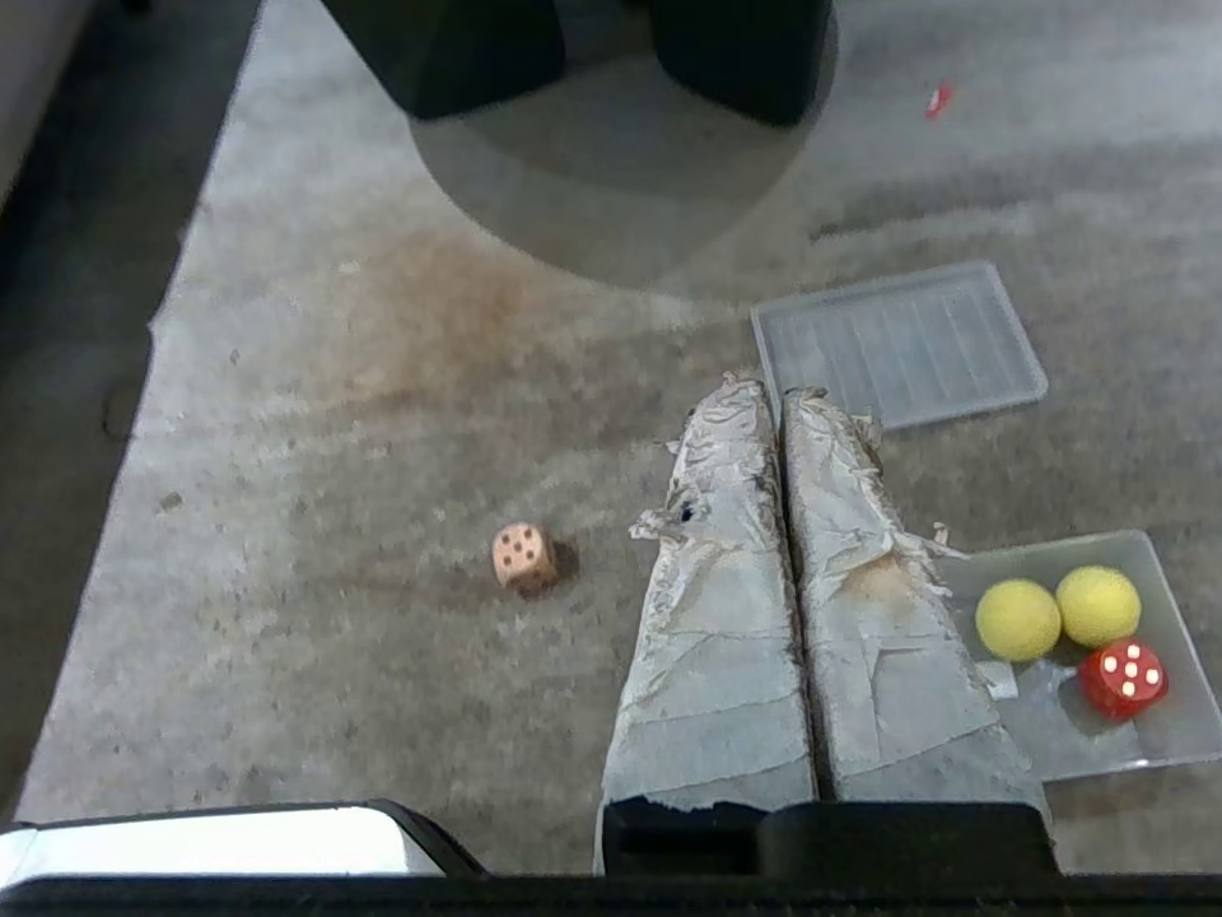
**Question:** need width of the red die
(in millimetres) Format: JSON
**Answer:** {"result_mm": 61}

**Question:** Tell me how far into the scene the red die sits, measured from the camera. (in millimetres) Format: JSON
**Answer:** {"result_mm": 632}

